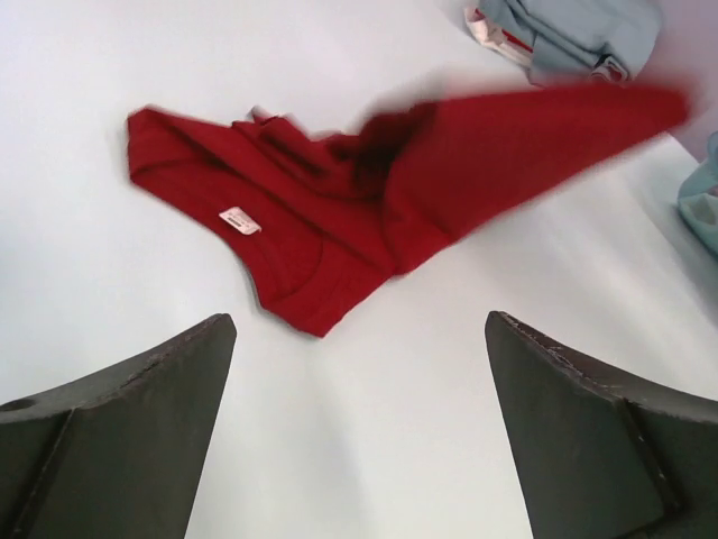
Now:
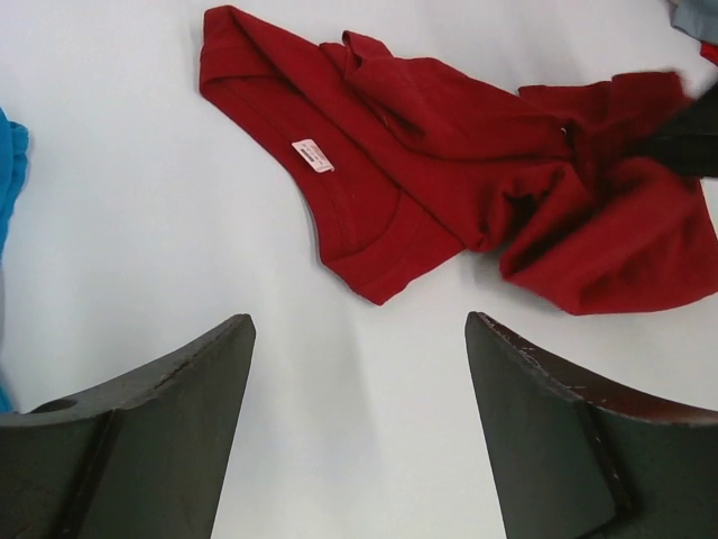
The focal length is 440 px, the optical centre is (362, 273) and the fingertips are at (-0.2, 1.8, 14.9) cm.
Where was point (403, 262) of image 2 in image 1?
[336, 295]
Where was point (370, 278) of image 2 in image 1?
[308, 314]
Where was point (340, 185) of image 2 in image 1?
[269, 241]
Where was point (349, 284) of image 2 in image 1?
[290, 323]
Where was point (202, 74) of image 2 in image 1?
[130, 166]
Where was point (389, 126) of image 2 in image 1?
[302, 178]
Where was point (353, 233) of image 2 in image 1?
[287, 278]
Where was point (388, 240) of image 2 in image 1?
[319, 280]
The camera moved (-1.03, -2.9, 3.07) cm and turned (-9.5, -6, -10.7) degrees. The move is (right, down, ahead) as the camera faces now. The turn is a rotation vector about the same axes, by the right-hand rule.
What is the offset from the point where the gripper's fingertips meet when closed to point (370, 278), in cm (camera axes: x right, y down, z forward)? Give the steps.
Same point in image 1: (308, 314)
Lens distortion: small
With the camera's turn undone = (308, 314) rotated by (9.5, 6, 10.7) degrees = (354, 235)
Parallax in y = 235 - 278 = -43 px
Pixels from centre = 235 - 273 = -38 px
Depth = (focal length * move down - pixels from centre * move ahead) / parallax = (440 * (-2.9) - (-38) * 3.07) / (-43) = (-1276 - (-116.66)) / (-43) = -1159.34 / (-43) = 27.0 cm
Right of the camera = (x - centre x) * depth / focal length = (370 - 362) * 27.0 / 440 = 0.5 cm
Down from the camera = (y - centre y) * depth / focal length = (278 - 273) * 27.0 / 440 = 0.3 cm
From the fingertips = (right, down, depth) - fingertips = (0.5, 0.3, 27.0) - (-0.2, 1.8, 14.9) = (0.7, -1.5, 12.1) cm
Between the fingers? no
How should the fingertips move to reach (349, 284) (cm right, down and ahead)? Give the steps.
Same point in image 1: (290, 323)
Lens distortion: small
With the camera's turn undone = (290, 323) rotated by (9.5, 6, 10.7) degrees = (336, 240)
Parallax in y = 240 - 284 = -44 px
Pixels from centre = 240 - 273 = -33 px
Depth = (focal length * move down - pixels from centre * move ahead) / parallax = (440 * (-2.9) - (-33) * 3.07) / (-44) = (-1276 - (-101.31)) / (-44) = -1174.69 / (-44) = 26.7 cm
Right of the camera = (x - centre x) * depth / focal length = (349 - 362) * 26.7 / 440 = -0.8 cm
Down from the camera = (y - centre y) * depth / focal length = (284 - 273) * 26.7 / 440 = 0.7 cm
From the fingertips = (right, down, depth) - fingertips = (-0.8, 0.7, 26.7) - (-0.2, 1.8, 14.9) = (-0.6, -1.1, 11.8) cm
Between the fingers? no
